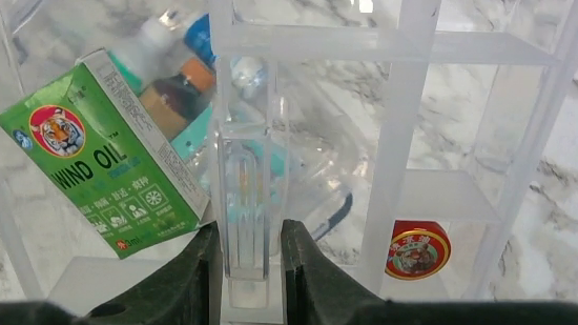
In terms of width, is the green-labelled packet at [83, 127] larger than 1.8 in?
A. Yes
B. No
B.

For the lid at [192, 69] to reach the green-labelled packet at [83, 127], which vertical direction in the image does it need to move?
A. up
B. down
B.

Against the lid at [192, 69] as a reference, what is the depth of the green-labelled packet at [83, 127] relative to the camera? Choose farther or closer.
A. farther
B. closer
B.

